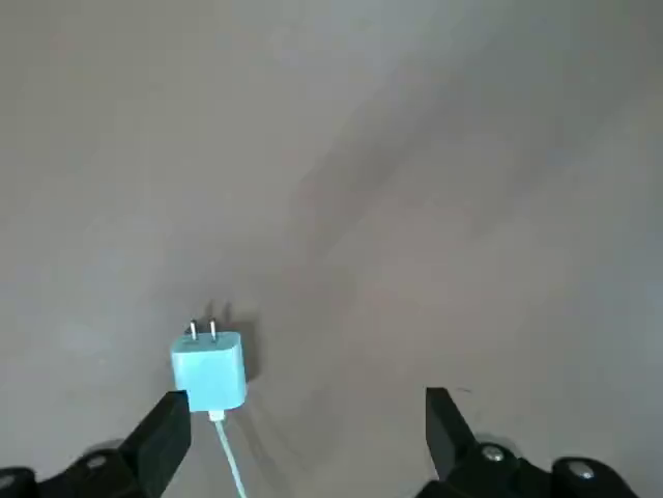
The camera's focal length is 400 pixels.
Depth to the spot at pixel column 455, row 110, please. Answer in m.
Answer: 0.249 m, roughly.
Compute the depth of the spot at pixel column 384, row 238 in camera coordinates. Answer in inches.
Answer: That's 10.5 in.
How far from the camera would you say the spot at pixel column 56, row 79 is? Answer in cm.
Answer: Estimated at 23.1 cm.
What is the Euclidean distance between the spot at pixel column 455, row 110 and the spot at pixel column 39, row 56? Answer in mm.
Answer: Best guess: 246 mm.
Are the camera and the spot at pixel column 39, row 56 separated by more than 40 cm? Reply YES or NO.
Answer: NO.
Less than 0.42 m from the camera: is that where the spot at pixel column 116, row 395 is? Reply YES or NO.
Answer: YES.
